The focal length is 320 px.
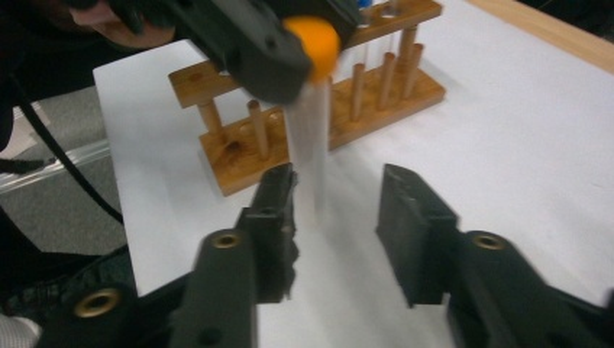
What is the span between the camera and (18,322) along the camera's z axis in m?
0.261

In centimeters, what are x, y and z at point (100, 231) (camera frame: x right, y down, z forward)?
(-66.4, 18.6, 100.8)

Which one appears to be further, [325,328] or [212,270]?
[325,328]

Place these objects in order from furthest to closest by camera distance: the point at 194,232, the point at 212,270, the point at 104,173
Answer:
the point at 104,173
the point at 194,232
the point at 212,270

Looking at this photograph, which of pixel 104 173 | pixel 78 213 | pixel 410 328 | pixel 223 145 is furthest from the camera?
pixel 104 173

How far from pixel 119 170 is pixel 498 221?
1.080ft

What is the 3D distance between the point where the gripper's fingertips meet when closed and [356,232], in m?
0.137

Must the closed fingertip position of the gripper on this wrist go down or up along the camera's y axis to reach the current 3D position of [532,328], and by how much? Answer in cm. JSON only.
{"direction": "down", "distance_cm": 1.7}

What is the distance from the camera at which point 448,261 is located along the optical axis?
0.075 metres

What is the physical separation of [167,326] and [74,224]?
3.997 feet

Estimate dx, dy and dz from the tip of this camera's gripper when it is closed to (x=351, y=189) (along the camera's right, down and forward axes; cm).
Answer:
(2.9, 0.7, 15.3)

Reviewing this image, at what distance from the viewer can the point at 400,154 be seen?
28.5 cm

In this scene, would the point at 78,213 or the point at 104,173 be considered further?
the point at 104,173

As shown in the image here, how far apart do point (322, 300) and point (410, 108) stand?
0.196 meters

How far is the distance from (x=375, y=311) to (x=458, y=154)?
160mm

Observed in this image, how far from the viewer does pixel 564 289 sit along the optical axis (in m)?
0.207

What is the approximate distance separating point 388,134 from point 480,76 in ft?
0.462

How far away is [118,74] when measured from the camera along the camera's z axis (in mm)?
384

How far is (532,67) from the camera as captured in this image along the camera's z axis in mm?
351

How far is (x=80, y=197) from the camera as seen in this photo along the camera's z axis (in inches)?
42.94

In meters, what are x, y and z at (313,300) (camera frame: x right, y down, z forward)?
(0.005, 0.086, 0.212)

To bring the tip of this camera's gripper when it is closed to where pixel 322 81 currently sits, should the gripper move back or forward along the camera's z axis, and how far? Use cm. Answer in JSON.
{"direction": "back", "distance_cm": 2.0}

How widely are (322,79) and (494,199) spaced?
0.223 m

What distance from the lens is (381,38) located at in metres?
0.399

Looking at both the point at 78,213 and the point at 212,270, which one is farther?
the point at 78,213

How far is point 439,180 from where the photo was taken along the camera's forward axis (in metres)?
0.266

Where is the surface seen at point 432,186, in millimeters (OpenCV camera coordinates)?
(105, 11, 263)
